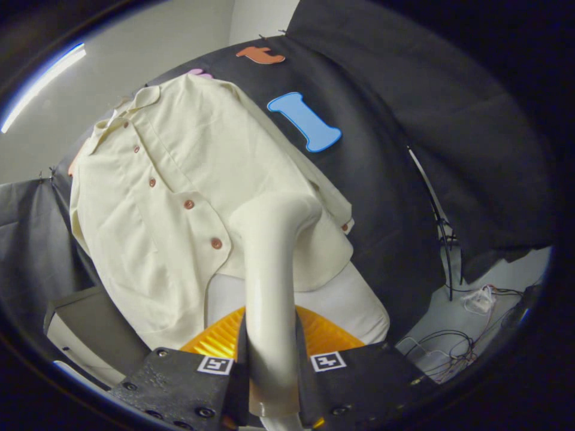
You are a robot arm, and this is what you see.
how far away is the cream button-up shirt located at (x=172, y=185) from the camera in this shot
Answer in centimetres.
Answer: 25
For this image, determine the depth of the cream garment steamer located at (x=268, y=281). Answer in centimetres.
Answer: 12
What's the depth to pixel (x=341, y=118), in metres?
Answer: 0.66
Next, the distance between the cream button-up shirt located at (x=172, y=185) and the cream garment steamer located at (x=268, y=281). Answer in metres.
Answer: 0.23
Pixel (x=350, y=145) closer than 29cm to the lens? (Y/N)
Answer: N
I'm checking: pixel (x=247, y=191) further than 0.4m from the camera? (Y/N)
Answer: N
